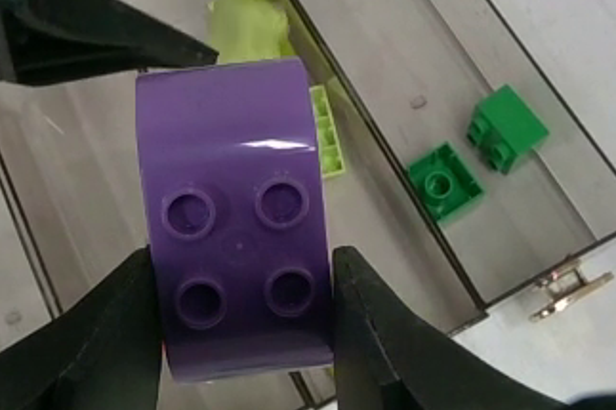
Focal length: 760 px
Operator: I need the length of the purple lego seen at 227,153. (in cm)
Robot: 5.6 centimetres
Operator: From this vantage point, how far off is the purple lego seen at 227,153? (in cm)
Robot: 12.8 centimetres
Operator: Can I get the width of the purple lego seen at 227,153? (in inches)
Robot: 1.2 inches
